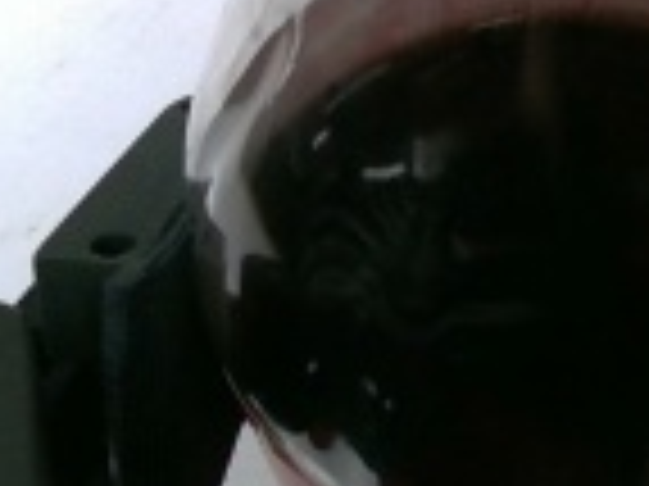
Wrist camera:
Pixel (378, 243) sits 3 inches from the camera.
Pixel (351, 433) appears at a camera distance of 3 inches.
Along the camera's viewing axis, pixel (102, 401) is 3 inches out.
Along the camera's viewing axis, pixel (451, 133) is 3 inches out.
